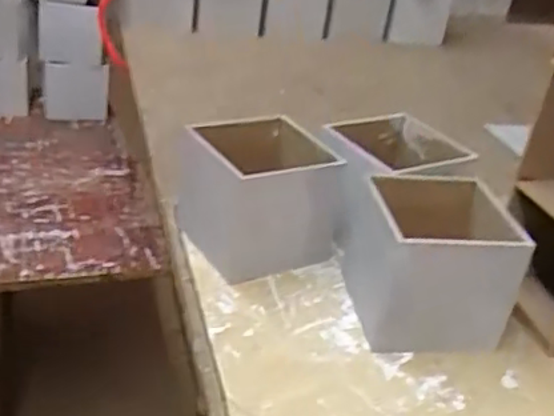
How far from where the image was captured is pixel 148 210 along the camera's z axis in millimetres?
1144

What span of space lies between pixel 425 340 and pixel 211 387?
0.645 ft

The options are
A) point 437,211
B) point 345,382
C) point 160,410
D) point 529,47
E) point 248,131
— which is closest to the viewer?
point 345,382

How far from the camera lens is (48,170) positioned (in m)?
1.221

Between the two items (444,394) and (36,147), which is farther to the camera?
(36,147)

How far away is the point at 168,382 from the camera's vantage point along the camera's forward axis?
121.3 centimetres

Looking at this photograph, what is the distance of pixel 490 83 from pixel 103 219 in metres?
0.870

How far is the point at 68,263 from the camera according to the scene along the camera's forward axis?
99.6 cm

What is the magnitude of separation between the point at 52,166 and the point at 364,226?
73.1cm

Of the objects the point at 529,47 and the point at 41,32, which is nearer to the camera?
the point at 41,32

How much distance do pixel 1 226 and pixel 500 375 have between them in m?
0.729

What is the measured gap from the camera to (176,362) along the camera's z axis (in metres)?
1.198

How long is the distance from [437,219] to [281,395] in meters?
0.205

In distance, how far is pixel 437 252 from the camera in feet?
1.908

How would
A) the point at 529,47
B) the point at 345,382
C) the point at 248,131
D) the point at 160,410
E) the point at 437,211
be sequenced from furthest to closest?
the point at 529,47
the point at 160,410
the point at 248,131
the point at 437,211
the point at 345,382

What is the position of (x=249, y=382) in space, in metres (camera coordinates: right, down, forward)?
(-0.021, 0.133, 0.567)

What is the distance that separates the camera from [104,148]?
1.325 meters

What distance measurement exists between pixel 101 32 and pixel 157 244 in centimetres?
39.0

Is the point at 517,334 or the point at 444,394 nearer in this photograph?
the point at 444,394

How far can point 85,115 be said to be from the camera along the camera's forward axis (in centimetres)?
142.5

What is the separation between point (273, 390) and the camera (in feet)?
1.835

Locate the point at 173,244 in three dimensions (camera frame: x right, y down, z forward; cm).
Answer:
(-10.3, 3.6, 73.3)

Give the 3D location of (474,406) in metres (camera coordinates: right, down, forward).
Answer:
(0.152, 0.152, 0.577)
